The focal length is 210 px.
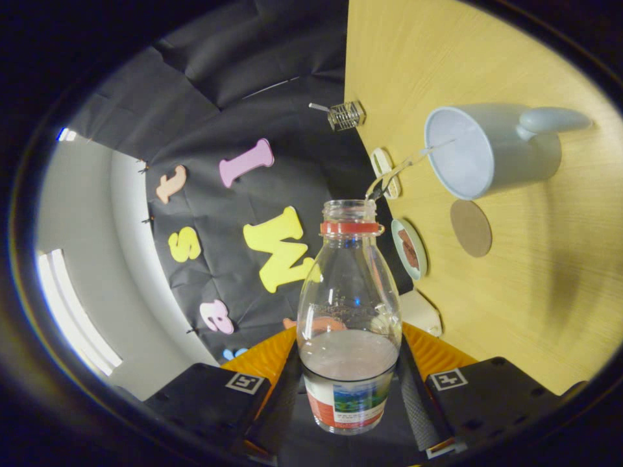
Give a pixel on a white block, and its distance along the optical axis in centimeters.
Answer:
(422, 311), 49.0 centimeters

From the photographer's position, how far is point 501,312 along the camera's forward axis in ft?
0.66

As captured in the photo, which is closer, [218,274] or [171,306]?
[218,274]

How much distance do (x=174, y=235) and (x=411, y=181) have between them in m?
1.22

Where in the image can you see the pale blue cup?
(483,152)

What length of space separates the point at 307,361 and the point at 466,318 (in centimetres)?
43.3

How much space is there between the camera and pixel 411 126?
307mm

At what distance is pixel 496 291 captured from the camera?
0.700ft

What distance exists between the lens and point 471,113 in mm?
76

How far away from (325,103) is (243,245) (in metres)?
0.81

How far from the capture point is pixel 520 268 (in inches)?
6.06

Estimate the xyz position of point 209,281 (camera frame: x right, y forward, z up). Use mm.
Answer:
(-558, 1024, -280)

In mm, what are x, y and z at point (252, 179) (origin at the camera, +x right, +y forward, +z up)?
(-267, 888, 271)

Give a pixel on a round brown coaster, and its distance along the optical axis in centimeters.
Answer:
(470, 227), 25.0 centimeters

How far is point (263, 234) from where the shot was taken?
905 mm

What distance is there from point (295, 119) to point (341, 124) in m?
0.35

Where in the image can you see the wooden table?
(574, 272)

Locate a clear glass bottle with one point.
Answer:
[350, 311]

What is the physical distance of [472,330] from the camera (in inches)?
12.20

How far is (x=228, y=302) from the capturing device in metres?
1.01

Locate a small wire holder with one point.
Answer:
[344, 115]

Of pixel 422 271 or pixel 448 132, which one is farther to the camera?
pixel 422 271
